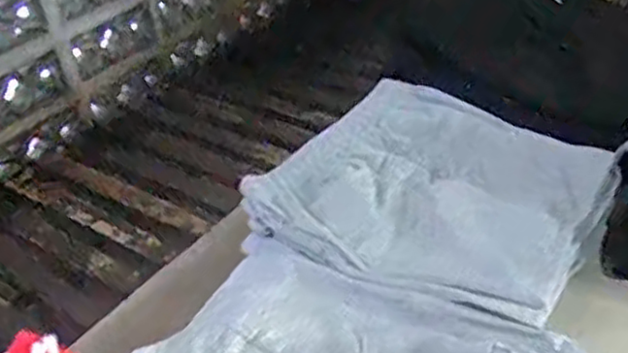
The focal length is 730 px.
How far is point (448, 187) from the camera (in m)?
0.86
